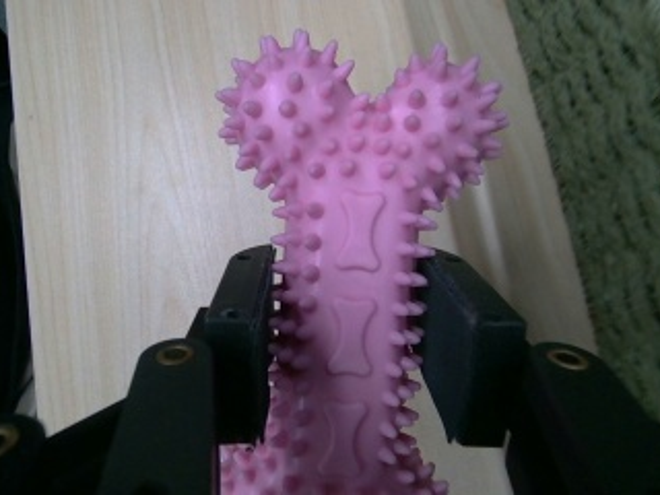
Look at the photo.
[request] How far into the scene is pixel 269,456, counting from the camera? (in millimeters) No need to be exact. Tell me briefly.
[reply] Roughly 83 mm.
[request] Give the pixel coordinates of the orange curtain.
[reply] No orange curtain in view, so I can't say.
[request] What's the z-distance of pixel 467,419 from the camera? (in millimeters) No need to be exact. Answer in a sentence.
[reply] It's about 74 mm away.
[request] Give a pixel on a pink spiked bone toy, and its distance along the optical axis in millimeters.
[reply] 355,256, 82 mm
